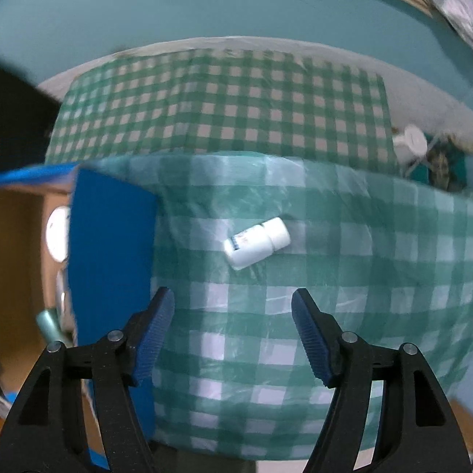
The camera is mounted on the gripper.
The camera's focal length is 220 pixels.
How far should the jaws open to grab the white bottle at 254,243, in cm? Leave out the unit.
2.6

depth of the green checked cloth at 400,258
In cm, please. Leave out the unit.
17.9

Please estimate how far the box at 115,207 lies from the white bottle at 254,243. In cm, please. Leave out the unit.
10.5

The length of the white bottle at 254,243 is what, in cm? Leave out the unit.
5.0

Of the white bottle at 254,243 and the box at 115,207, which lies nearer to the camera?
box

